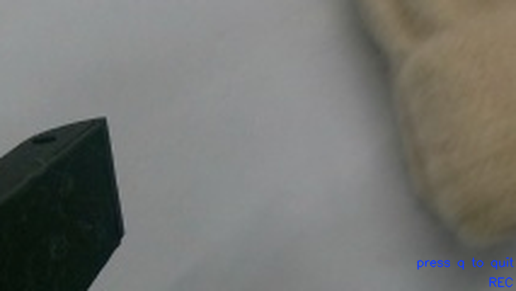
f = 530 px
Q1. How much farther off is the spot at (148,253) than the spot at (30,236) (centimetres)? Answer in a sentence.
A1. The gap is 6.9 centimeters.

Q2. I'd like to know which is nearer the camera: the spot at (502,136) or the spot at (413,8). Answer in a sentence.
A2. The nearer one is the spot at (502,136).

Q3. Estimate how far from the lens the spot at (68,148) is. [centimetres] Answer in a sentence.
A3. It's about 7.7 centimeters away.

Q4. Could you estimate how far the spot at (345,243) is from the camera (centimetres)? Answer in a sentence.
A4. It's about 14.1 centimeters away.

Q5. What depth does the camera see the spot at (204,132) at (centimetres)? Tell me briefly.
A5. 15.7 centimeters, roughly.

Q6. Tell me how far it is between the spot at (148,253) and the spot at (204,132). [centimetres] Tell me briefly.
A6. 3.8 centimeters or so.

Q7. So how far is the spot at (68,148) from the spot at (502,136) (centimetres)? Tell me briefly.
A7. About 9.8 centimeters, straight-line.

